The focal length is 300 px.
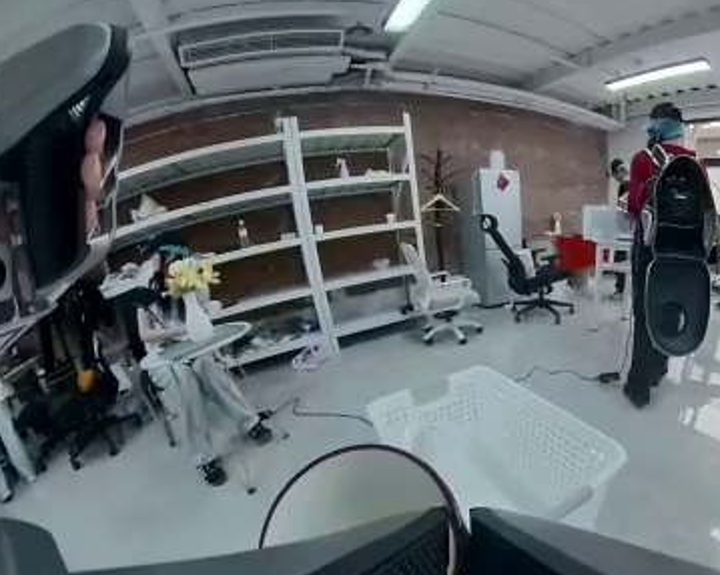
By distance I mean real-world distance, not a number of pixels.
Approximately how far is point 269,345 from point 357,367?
0.92 meters

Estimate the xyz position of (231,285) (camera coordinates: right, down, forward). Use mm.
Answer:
(-1270, -50, 3145)

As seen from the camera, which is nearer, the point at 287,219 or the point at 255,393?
the point at 255,393

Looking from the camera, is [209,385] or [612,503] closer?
[612,503]

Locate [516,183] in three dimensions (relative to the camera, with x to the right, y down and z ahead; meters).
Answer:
(1.641, -1.246, 3.098)

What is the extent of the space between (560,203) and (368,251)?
304.1 centimetres

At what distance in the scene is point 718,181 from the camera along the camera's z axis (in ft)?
7.79

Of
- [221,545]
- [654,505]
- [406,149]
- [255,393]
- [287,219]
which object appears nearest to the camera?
[654,505]

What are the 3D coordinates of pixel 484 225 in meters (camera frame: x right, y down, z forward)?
(1.163, -0.649, 2.827)

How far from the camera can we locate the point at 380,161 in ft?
11.14

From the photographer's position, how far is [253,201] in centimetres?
279.8

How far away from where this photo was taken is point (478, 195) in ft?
10.26

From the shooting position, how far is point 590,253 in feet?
11.54

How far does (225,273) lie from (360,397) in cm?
197.1

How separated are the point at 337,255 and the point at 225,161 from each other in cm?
139.7

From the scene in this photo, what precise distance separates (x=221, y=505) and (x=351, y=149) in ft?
10.65

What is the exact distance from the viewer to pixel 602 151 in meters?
4.01

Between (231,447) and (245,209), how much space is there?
2231 millimetres

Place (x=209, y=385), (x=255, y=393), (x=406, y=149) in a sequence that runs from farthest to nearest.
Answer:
(x=406, y=149)
(x=255, y=393)
(x=209, y=385)

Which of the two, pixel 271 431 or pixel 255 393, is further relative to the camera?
pixel 255 393

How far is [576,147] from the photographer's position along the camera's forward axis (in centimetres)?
391.4

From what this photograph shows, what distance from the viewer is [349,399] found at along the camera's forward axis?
192.8 cm

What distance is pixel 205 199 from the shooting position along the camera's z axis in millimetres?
3073
